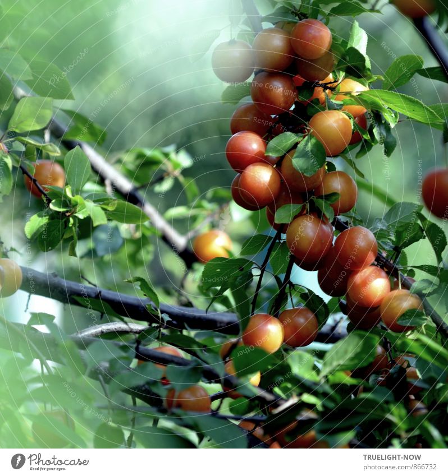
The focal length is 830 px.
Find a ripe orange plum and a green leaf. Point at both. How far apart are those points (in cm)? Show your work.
Ripe orange plum: at (309, 238), depth ≈ 48.6 cm
Green leaf: at (403, 105), depth ≈ 50.0 cm
Gap across the image ≈ 9.9 cm
Depth gap = 50.0 - 48.6 = 1.4 cm
Straight-line distance = √(gap across the image² + depth gap²) = √(9.9² + 1.4²) = 10.0 cm
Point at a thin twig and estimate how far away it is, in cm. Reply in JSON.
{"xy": [264, 269], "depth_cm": 50.0}
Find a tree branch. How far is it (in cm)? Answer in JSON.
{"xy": [135, 306], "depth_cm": 60.5}
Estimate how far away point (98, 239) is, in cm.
75.3
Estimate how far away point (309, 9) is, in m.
0.51
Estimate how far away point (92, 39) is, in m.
0.80
